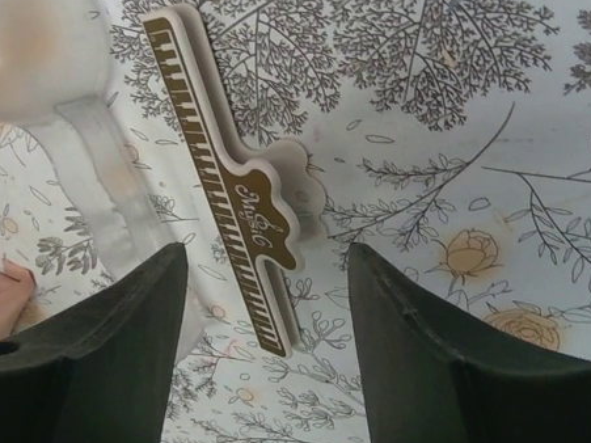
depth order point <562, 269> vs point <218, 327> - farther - point <218, 327>
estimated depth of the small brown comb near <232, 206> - 0.190 meters
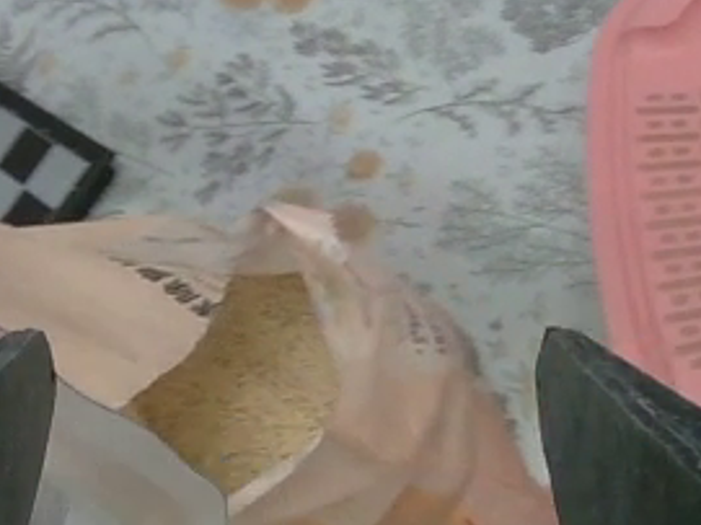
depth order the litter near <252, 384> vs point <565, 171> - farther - point <565, 171>
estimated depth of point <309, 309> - 0.458 meters
